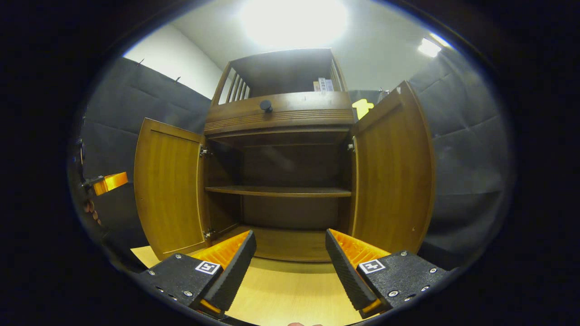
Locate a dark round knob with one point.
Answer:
(265, 105)

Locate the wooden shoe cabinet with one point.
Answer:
(281, 149)

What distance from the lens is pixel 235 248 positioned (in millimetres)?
101

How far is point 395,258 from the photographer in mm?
56

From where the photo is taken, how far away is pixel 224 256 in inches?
3.29

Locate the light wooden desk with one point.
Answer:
(290,294)
